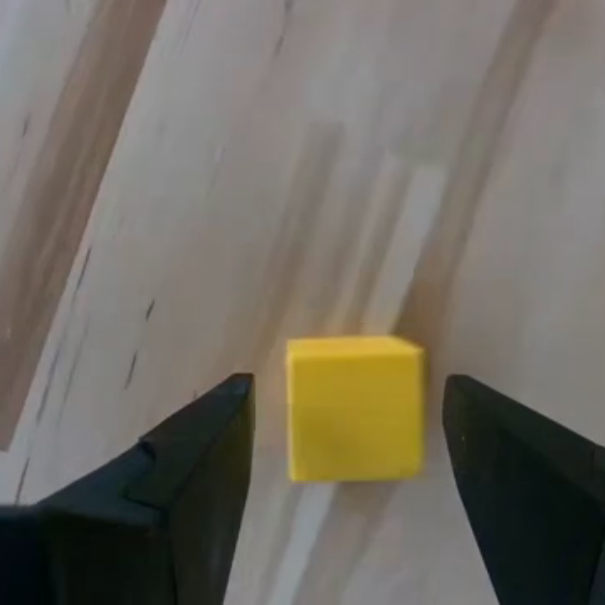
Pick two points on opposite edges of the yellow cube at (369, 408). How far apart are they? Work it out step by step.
True size ≈ 3.2 cm
Edge pixels: (286, 408), (424, 408)
Size in pixels = 424 - 286 = 138 px
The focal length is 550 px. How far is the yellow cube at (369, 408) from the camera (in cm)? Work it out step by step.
Depth = focal length * true size / size in pixels = 550 * 3.2 / 138 = 12.8 cm
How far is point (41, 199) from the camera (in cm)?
14.8
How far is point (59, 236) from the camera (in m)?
0.15
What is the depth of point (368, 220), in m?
0.15
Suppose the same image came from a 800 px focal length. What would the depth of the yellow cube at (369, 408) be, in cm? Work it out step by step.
Depth = focal length * true size / size in pixels = 800 * 3.2 / 138 = 18.6 cm
